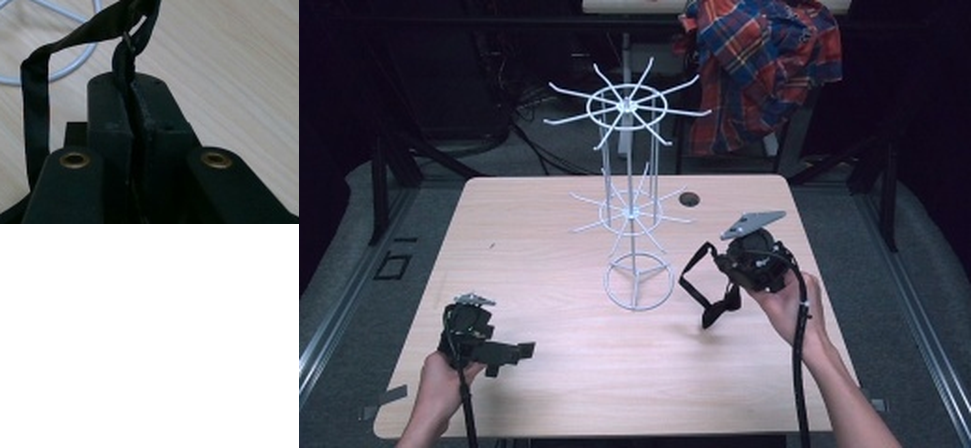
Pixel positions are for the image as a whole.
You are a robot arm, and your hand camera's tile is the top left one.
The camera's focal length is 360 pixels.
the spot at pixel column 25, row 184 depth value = 24.8 cm.
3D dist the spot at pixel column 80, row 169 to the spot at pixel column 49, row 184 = 0.8 cm.
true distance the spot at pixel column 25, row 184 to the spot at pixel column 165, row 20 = 18.6 cm.
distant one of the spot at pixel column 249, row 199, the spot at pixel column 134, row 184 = The spot at pixel column 134, row 184.
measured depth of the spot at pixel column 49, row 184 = 6.5 cm.
